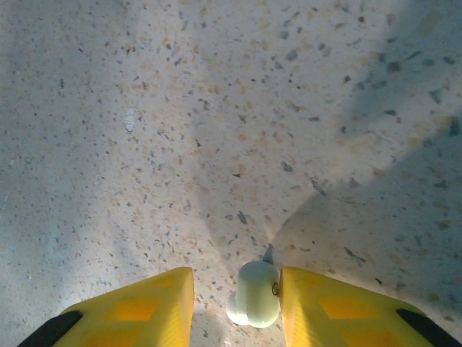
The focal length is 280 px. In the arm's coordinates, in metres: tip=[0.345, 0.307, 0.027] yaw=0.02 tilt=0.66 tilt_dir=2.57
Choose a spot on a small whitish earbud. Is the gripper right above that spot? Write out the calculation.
Small whitish earbud: pixel (255, 294)
Where the gripper would land: (246, 273)
Offset right in the image ≈ 0.004 m
Offset up in the image ≈ -0.005 m
Image right, in the arm's axes = (cos(yaw), sin(yaw)) = (cos(0.02), sin(0.02)) = (1.000, 0.020)
Image up, in the arm's axes = (-sin(yaw), cos(yaw)) = (-0.020, 1.000)
Move = offset right × image right + offset up × image up = 0.004 × (1.000, 0.020) + (-0.005) × (-0.020, 1.000) = (0.004, -0.005) m
Target = tip + move = (0.345, 0.307) + (0.004, -0.005) = (0.349, 0.302) m
Length of the move = √(0.004² + (-0.005)²) = 0.006 m
Lined up (within 0.02 m)? 0.006 < 0.02, so yes
